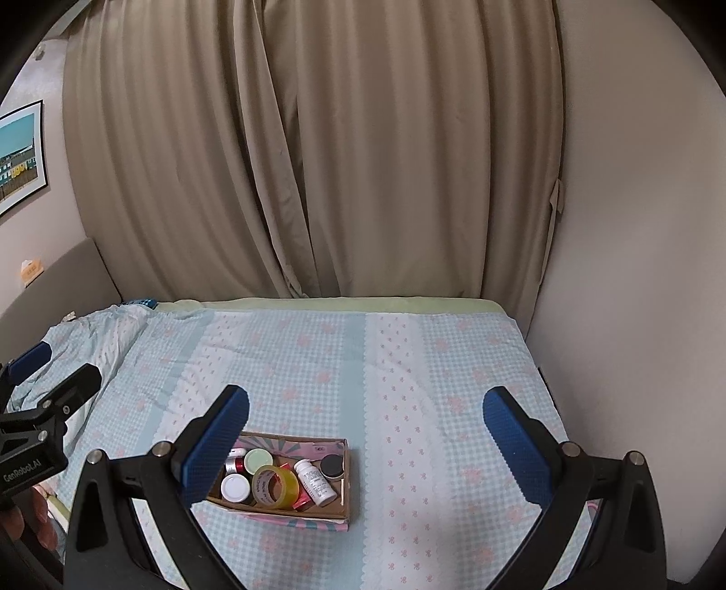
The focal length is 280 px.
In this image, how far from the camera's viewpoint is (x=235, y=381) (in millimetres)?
730

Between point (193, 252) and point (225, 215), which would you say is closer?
point (225, 215)

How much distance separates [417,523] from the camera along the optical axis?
419 millimetres

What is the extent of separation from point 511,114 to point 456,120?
209 millimetres

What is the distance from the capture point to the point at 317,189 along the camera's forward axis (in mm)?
841

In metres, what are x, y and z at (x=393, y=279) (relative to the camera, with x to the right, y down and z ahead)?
(0.107, -0.106, 0.994)

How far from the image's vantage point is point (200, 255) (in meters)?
0.961

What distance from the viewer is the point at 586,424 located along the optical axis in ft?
1.915

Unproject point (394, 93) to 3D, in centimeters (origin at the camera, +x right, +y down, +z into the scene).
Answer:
(9.0, -63.3, 63.6)

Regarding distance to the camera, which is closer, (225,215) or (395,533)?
(395,533)

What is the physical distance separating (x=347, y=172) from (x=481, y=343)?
0.680 m

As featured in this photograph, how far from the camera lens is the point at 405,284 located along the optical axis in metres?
1.003

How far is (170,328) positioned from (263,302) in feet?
1.346

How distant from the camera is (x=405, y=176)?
30.84 inches

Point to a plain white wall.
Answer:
(635, 227)

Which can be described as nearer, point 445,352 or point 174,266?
point 445,352

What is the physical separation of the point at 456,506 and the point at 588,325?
648 mm

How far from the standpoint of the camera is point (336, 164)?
80.1 cm
